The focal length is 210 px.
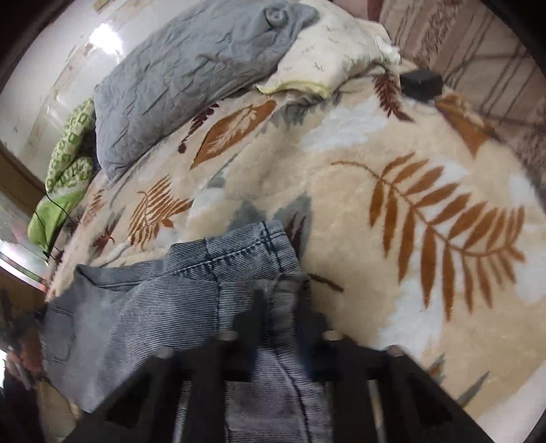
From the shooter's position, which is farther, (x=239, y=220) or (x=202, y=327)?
(x=239, y=220)

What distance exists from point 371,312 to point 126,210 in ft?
1.348

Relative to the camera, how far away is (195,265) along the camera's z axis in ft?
0.492

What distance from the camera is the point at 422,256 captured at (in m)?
0.121

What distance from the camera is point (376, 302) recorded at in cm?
12.2

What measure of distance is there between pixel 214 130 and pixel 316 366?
367mm

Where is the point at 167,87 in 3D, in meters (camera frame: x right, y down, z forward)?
(-0.224, -0.314, 0.300)

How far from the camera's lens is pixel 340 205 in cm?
16.1

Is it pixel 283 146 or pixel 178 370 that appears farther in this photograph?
pixel 283 146

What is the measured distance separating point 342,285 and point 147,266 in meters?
0.201

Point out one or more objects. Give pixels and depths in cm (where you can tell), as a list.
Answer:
- cream pillow (334, 51)
- hem (246, 245): 14.6 cm
- black box (421, 83)
- pants (143, 313): 13.4 cm

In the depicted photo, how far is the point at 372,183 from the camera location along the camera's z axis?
0.159 meters

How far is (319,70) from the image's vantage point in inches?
8.95

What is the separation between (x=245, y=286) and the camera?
140 millimetres

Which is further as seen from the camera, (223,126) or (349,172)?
(223,126)

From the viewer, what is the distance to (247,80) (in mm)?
329

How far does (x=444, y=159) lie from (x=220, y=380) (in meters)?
0.230

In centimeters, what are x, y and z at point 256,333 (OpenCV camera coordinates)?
(-0.9, 4.1, 8.5)
